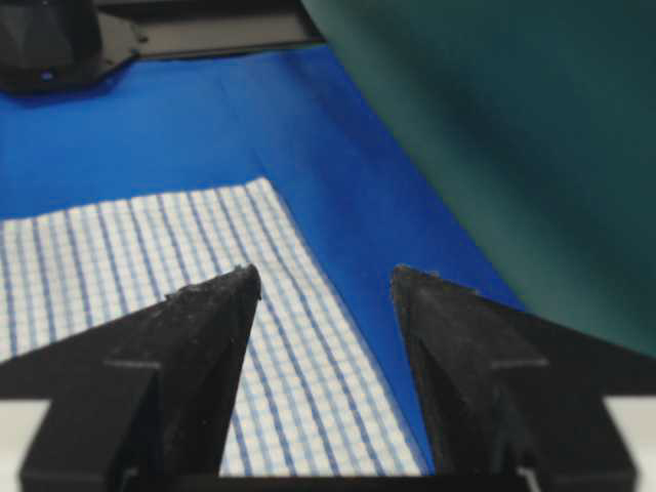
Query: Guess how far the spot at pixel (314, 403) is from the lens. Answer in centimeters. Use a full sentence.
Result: The photo places the spot at pixel (314, 403) at a depth of 47 cm.
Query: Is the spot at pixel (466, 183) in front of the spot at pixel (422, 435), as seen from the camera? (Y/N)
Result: N.
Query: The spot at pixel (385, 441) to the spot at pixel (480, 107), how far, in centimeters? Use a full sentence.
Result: The actual distance between the spot at pixel (385, 441) and the spot at pixel (480, 107) is close to 31 cm.
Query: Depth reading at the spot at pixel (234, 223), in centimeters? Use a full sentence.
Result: The scene depth at the spot at pixel (234, 223) is 60 cm.
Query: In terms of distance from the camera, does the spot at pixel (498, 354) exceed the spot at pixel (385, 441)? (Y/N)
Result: N.
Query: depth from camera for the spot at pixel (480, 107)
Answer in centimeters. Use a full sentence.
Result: The distance from the camera to the spot at pixel (480, 107) is 59 cm.
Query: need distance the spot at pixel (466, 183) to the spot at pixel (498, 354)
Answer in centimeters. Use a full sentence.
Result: The real-world distance between the spot at pixel (466, 183) and the spot at pixel (498, 354) is approximately 56 cm.
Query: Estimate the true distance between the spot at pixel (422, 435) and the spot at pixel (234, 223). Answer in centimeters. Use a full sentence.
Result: The vector from the spot at pixel (422, 435) to the spot at pixel (234, 223) has a length of 25 cm.
